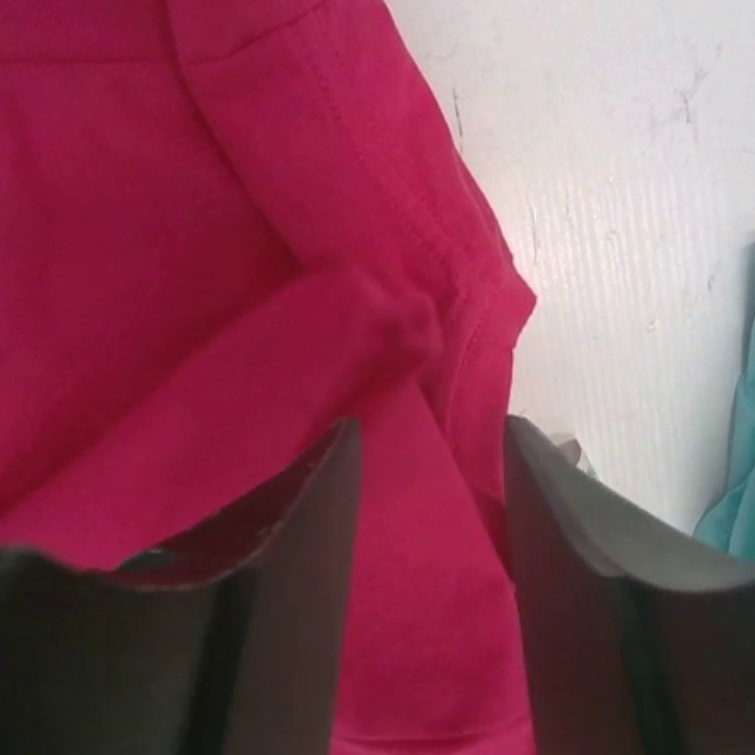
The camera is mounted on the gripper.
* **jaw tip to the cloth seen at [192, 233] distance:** 0.096 metres
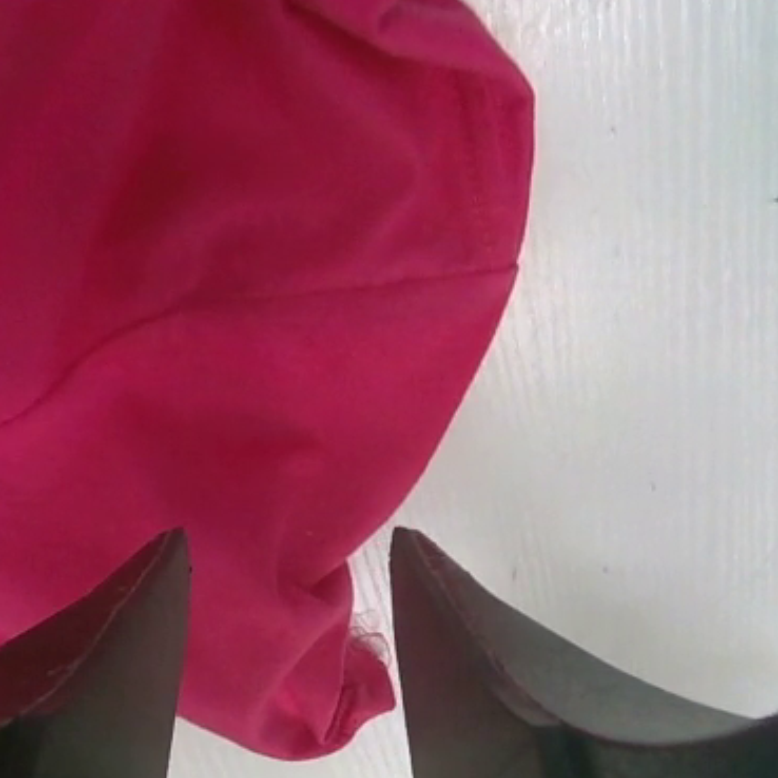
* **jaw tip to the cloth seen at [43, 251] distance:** 0.085 metres
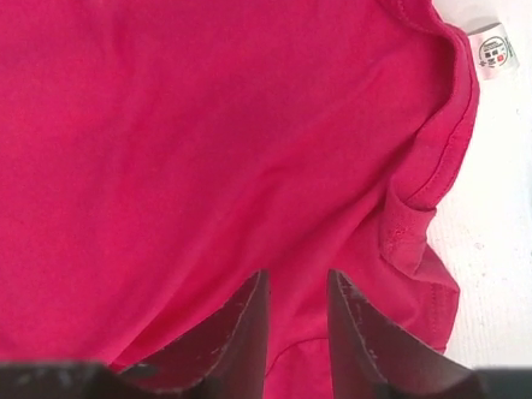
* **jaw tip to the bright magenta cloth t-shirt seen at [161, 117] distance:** 0.151 metres
